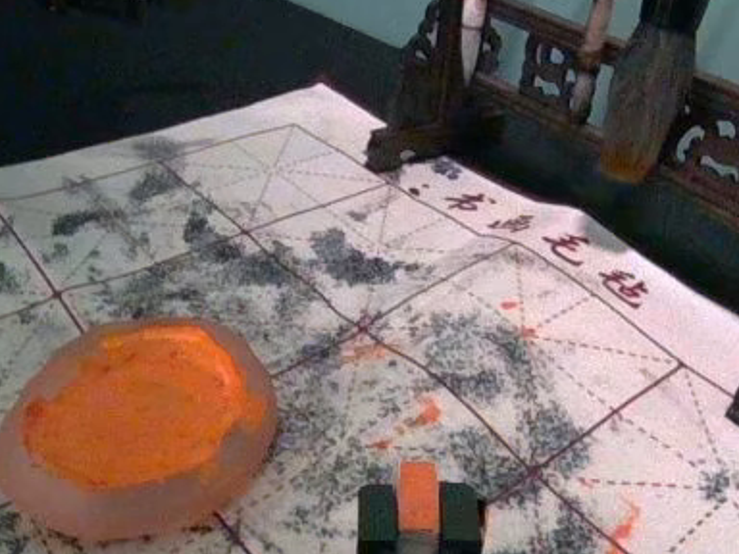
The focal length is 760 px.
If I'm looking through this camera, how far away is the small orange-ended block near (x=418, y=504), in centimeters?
15.1 centimeters

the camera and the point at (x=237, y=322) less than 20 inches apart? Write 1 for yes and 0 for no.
1

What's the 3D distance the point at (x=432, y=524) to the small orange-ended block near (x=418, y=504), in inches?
0.2 inches

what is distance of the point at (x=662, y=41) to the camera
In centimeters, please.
29.8 centimeters

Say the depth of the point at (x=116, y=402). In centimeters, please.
27.3 centimeters

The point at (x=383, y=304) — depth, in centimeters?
34.5 centimeters

